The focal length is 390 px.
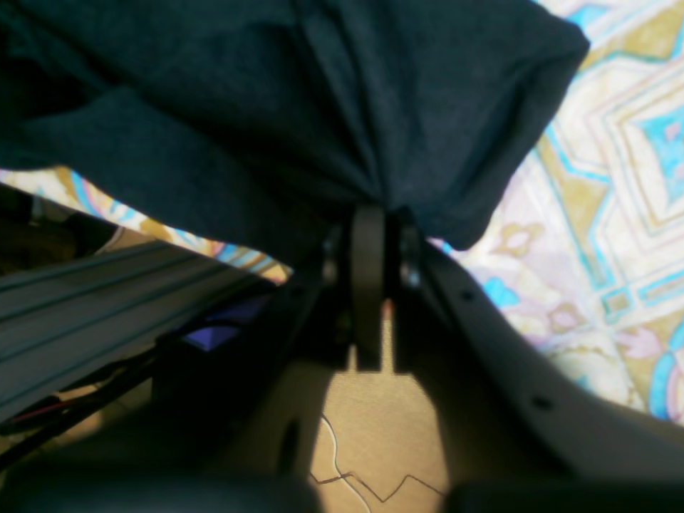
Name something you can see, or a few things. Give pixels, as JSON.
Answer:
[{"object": "t-shirt", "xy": [243, 106]}]

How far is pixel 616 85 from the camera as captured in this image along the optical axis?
112 mm

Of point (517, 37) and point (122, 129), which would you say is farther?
point (122, 129)

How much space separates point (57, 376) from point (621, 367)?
0.321m

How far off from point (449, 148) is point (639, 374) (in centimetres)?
10.4

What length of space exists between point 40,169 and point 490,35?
0.199m

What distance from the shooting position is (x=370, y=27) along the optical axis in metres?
0.110

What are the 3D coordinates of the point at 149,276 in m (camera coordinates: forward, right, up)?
(0.348, -0.162, -0.017)

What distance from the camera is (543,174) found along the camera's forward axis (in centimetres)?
12.4

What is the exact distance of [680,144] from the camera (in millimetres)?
110

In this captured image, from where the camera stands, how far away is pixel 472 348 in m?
0.064

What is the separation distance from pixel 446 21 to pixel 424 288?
7.8cm

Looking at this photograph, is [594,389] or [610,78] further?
[594,389]

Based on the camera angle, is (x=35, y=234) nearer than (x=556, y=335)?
No

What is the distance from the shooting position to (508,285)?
135 millimetres

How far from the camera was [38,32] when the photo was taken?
15.5 centimetres

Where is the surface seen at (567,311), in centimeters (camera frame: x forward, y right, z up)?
(13.0, 8.0, -1.9)

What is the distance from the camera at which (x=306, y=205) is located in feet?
0.454
